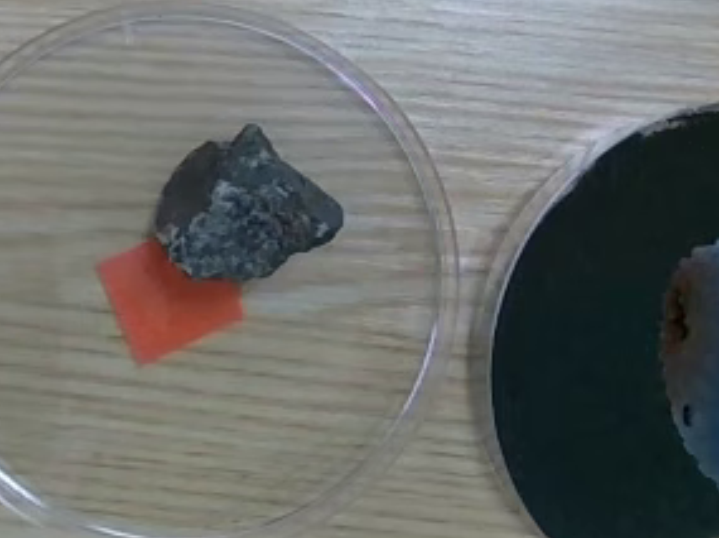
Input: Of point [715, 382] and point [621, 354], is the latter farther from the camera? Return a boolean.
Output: true
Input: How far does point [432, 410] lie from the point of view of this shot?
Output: 18.3 cm
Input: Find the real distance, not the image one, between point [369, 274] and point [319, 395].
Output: 2.4 cm
